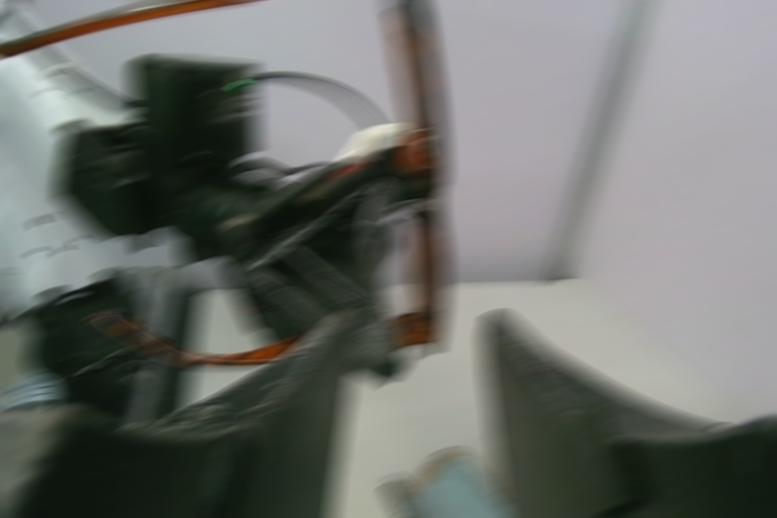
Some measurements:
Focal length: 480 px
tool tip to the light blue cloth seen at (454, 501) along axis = 1.0 inches
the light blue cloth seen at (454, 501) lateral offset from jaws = right 1.2 inches
